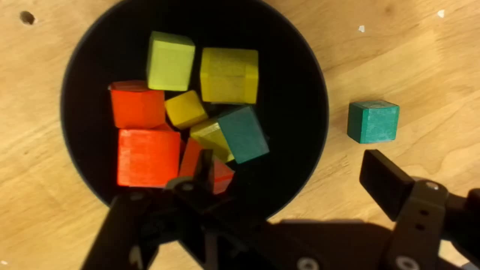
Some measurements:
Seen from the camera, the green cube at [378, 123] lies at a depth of 24.1 cm.
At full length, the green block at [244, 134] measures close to 4.1 cm.
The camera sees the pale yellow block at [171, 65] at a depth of 18.8 cm.
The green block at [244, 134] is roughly 2.8 cm across.
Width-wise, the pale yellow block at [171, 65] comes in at 2.9 cm.
